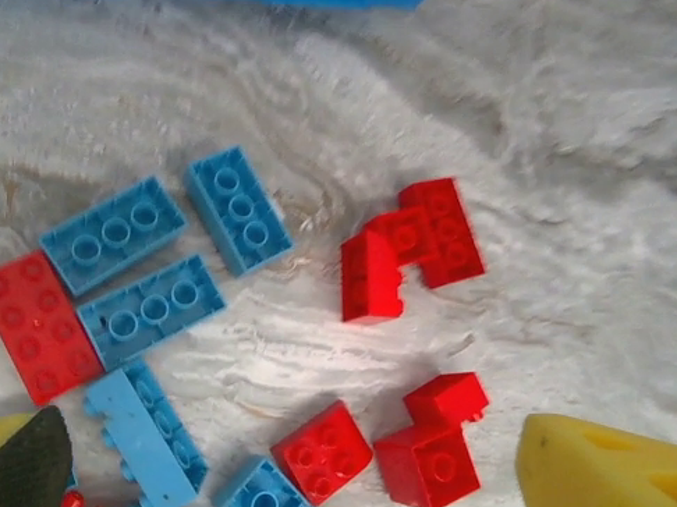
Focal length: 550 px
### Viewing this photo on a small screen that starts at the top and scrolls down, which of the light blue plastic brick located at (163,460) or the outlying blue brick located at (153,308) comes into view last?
the light blue plastic brick

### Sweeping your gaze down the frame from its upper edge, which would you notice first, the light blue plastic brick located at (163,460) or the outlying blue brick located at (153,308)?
the outlying blue brick

